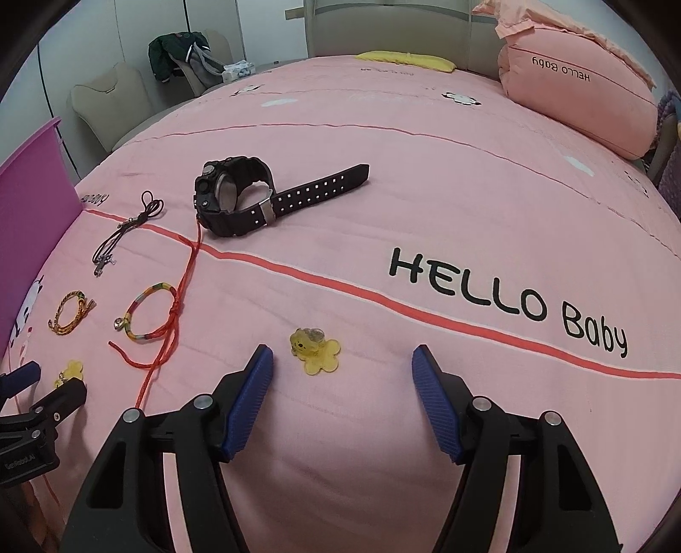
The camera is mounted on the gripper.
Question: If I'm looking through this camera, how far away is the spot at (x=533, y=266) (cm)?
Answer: Around 14 centimeters.

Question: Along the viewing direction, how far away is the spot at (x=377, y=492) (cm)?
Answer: Depth: 8 centimeters.

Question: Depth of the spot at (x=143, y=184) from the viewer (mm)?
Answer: It's about 247 millimeters away.

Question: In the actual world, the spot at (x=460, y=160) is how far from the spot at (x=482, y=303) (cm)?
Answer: Approximately 18 centimeters.

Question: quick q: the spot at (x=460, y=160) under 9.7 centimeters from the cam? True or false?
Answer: false

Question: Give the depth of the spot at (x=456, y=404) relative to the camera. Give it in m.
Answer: It's 0.07 meters away.

